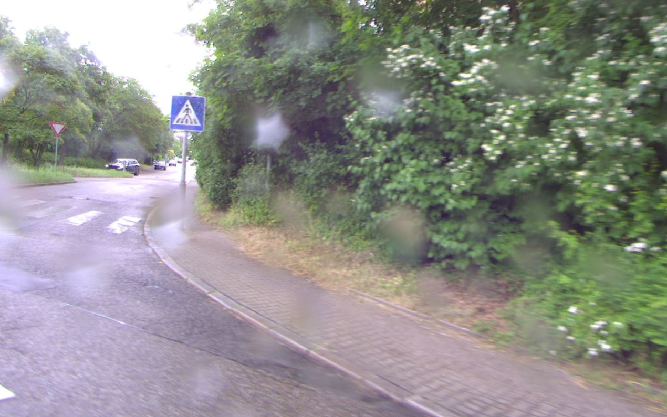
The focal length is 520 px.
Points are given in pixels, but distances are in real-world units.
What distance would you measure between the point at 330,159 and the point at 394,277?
3.38m

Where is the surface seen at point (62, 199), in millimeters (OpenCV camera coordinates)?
(-9185, -289, 17790)

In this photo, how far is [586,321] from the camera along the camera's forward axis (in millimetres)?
4886

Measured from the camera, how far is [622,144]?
16.0 ft

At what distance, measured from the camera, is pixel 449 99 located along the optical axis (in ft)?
21.6

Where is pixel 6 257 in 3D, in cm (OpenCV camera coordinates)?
(-462, 67, 744)

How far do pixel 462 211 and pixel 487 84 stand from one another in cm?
186

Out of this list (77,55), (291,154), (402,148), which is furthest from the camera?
(77,55)

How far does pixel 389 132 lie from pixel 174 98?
22.9ft

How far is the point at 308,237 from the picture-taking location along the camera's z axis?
35.0 feet

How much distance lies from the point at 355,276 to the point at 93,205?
1285cm

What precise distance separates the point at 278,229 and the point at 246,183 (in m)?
2.65

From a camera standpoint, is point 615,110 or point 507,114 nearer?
point 615,110

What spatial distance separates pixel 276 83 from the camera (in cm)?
965

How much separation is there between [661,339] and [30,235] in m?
10.0

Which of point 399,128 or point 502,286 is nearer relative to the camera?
point 502,286

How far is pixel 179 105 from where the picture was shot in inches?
498

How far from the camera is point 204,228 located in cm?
1357

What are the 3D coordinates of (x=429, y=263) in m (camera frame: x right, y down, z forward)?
(1.51, 0.83, 8.12)

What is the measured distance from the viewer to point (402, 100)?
7.46 metres

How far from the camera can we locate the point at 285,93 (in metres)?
12.1

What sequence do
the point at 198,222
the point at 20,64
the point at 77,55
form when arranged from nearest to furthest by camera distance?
the point at 198,222, the point at 20,64, the point at 77,55

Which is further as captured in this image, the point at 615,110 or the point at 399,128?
the point at 399,128
